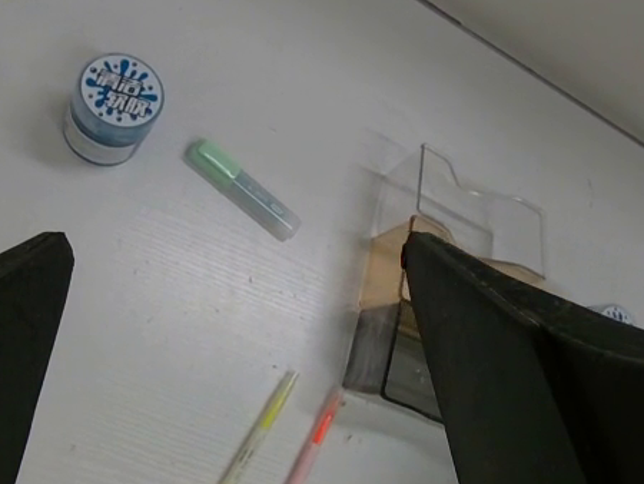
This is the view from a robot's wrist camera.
<question>Is the separation between the green marker at column 242, row 189 and the tool tip below 0.19 m? (yes/no)</question>
<answer>no</answer>
<question>Do you have the yellow pen in sight? (yes/no)</question>
<answer>yes</answer>
<question>In this image, how far are the gripper's fingertips from the orange pen at column 309, row 454? Use a full sentence.</question>
<answer>The gap between the jaw tips and the orange pen at column 309, row 454 is about 0.358 m.</answer>
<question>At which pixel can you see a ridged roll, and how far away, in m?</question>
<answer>I don't see any ridged roll in this image.</answer>
